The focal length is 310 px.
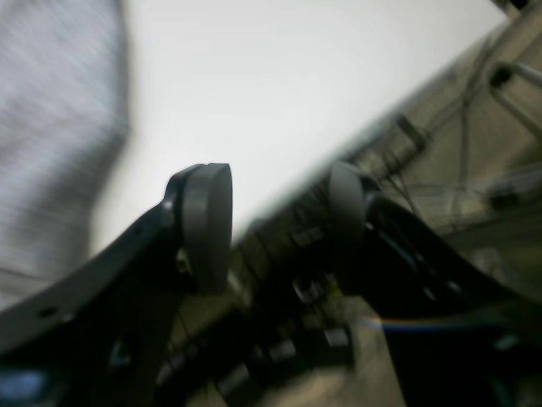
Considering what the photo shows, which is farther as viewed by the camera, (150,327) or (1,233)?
(1,233)

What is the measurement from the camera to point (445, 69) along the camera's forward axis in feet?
0.587

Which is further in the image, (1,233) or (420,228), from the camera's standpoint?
(1,233)

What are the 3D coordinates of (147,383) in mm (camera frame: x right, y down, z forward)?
(-29, 43, 76)

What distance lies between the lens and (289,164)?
0.162m

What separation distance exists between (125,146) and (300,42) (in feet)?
0.374

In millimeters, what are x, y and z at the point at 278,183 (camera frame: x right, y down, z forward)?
(4, -10, 159)

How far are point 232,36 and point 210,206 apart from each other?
136 mm

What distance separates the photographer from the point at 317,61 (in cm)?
17.9

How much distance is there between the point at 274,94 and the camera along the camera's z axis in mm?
173

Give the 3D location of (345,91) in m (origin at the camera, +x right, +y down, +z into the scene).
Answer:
(0.043, -0.064, 0.173)

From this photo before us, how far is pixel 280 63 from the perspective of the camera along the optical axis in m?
0.178

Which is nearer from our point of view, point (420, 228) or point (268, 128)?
point (420, 228)

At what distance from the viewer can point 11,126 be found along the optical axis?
0.543 feet

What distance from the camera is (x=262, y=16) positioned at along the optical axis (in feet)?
0.610

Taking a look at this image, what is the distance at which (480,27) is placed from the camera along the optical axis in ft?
0.615

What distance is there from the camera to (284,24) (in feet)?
0.607

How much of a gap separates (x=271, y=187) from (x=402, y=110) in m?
0.088

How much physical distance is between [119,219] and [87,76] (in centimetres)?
8.1

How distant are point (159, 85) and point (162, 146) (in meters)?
0.036

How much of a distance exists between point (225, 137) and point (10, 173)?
104 millimetres
